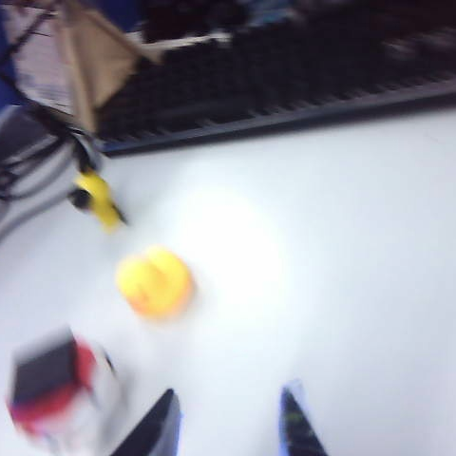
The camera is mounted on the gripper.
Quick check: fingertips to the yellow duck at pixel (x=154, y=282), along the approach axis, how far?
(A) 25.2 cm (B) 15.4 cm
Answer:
(B) 15.4 cm
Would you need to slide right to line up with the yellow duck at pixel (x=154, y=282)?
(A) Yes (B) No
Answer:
(B) No
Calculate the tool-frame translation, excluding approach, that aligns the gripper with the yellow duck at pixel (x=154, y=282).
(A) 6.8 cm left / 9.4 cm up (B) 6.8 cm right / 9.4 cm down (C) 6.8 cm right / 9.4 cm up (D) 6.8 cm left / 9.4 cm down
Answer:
(D) 6.8 cm left / 9.4 cm down
